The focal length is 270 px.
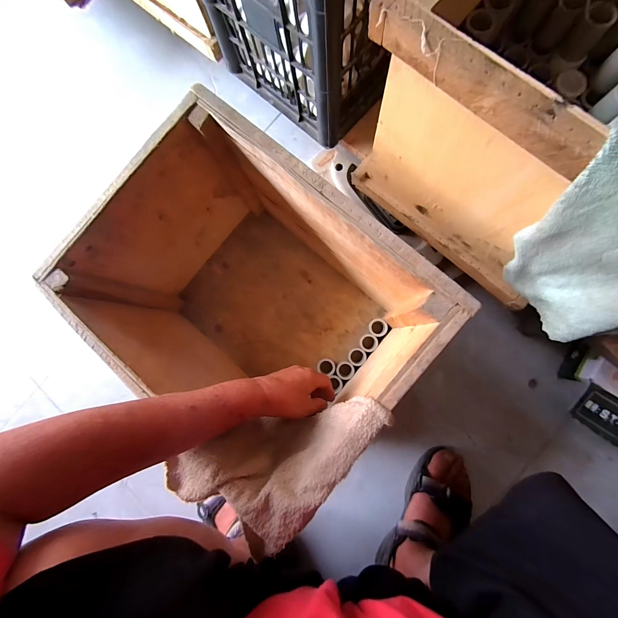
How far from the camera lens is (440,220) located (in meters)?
0.376

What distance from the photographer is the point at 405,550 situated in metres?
0.404

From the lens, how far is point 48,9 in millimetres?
665

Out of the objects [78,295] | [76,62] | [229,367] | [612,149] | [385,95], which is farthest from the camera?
[76,62]

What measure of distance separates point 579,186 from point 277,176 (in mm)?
278

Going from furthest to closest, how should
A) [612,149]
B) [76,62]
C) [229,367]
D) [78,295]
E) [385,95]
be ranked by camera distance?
[76,62]
[229,367]
[78,295]
[385,95]
[612,149]

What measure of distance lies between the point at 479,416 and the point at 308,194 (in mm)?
491

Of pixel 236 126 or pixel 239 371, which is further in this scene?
pixel 239 371

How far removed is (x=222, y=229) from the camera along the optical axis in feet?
1.706

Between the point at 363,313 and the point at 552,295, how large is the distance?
0.922ft

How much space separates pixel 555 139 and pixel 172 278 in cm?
51.7

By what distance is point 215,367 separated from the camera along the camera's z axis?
1.565 feet

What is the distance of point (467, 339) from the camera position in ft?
1.673

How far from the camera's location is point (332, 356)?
1.695 feet

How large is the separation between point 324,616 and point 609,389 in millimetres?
515

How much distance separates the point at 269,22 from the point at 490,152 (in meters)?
0.315

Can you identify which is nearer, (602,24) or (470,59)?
(470,59)

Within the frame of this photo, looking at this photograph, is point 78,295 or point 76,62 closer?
point 78,295

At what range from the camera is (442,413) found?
0.510 m

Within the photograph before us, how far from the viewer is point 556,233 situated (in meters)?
0.230

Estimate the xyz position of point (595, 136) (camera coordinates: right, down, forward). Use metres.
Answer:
(0.188, -0.113, 0.179)

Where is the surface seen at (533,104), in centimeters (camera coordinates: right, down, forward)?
(15.2, -13.9, 18.5)

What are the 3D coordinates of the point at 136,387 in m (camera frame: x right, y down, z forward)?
(-0.183, 0.082, 0.288)
